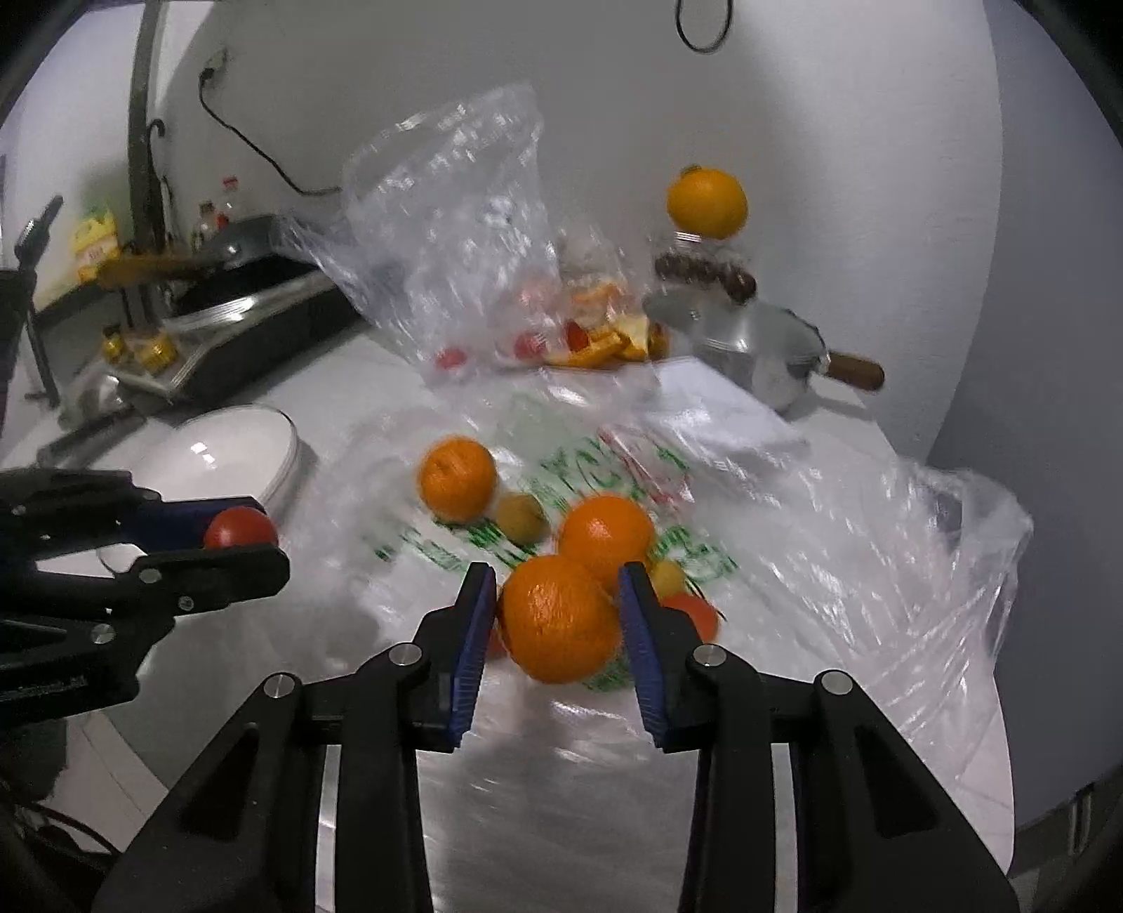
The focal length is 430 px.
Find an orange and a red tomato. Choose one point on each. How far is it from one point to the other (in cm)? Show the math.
Orange: pixel (457, 470), depth ≈ 21.8 cm
Red tomato: pixel (239, 524), depth ≈ 11.6 cm
Difference in the image plane ≈ 5.8 cm
Depth difference = 21.8 − 11.6 = 10.2 cm
Straight-line distance = √(difference in the image plane² + depth difference²) = √(5.8² + 10.2²) = 11.7 cm
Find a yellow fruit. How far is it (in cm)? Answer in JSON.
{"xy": [707, 204], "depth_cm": 39.4}
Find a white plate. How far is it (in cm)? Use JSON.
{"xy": [239, 451], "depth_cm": 26.9}
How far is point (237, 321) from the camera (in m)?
0.327
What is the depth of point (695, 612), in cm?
16.2
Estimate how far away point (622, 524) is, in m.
0.171
